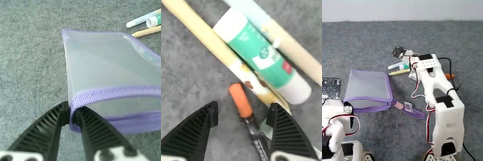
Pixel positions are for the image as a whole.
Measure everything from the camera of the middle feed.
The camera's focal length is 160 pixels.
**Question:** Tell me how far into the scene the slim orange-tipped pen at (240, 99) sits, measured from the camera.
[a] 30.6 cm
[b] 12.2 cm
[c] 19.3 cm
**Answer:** b

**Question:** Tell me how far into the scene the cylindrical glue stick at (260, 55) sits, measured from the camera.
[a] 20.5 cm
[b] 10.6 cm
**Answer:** b

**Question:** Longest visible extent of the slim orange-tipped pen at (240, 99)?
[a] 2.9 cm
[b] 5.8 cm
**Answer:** a

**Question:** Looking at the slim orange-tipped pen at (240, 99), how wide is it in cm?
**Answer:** 1.0 cm

